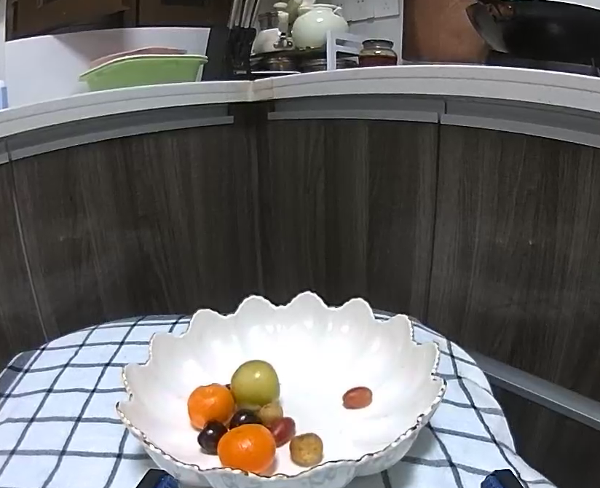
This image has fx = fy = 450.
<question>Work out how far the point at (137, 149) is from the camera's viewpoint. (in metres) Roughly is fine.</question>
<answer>The distance from the camera to the point at (137, 149) is 0.69 metres.</answer>
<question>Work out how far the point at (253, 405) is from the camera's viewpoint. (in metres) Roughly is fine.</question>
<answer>The distance from the camera to the point at (253, 405) is 0.39 metres.</answer>
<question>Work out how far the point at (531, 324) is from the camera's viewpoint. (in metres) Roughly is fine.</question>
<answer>The distance from the camera to the point at (531, 324) is 0.51 metres.</answer>
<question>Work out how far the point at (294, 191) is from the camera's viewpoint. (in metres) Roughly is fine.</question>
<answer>The distance from the camera to the point at (294, 191) is 0.79 metres.</answer>
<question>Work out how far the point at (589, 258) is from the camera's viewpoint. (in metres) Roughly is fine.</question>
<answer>The distance from the camera to the point at (589, 258) is 0.44 metres.</answer>
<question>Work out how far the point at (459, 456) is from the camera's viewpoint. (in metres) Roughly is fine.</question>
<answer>The distance from the camera to the point at (459, 456) is 0.33 metres.</answer>
